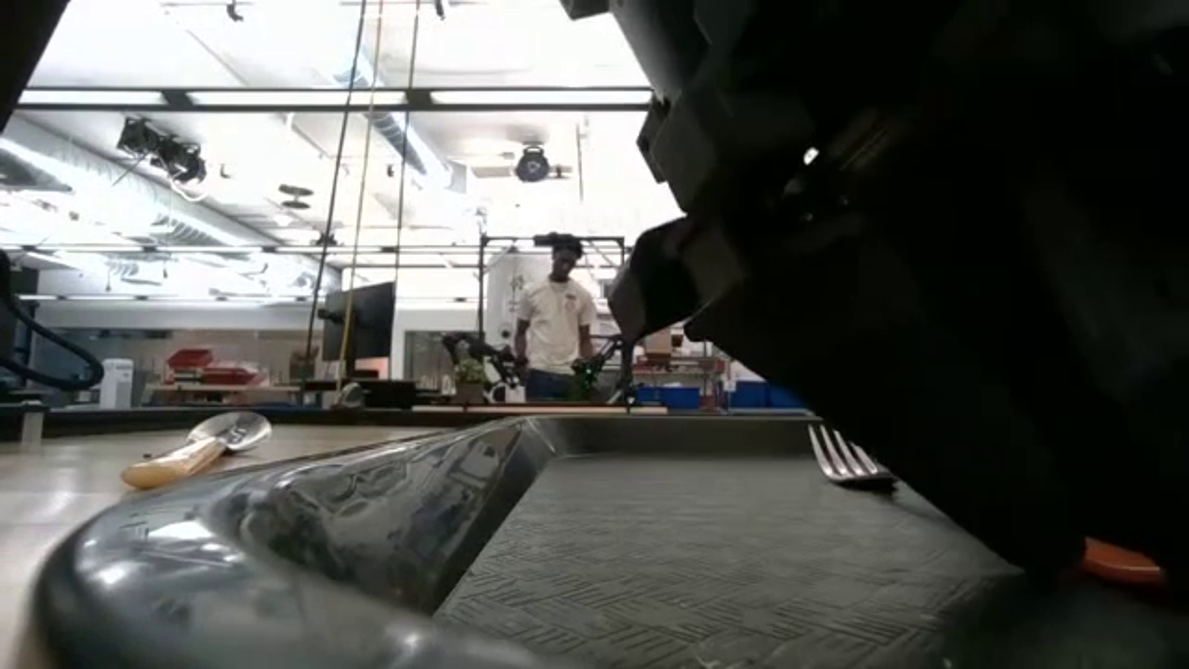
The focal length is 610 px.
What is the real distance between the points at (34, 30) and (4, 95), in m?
0.044
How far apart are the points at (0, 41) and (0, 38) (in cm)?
0.2
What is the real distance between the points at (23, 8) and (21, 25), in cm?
0.9
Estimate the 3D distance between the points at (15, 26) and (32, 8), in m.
0.014
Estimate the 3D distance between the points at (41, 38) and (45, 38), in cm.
0.1
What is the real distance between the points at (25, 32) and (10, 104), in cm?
4.7
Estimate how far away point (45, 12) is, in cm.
30.3
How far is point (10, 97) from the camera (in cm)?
32.6
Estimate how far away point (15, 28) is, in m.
0.303
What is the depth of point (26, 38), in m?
0.308
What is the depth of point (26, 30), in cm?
30.6
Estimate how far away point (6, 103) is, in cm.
32.7
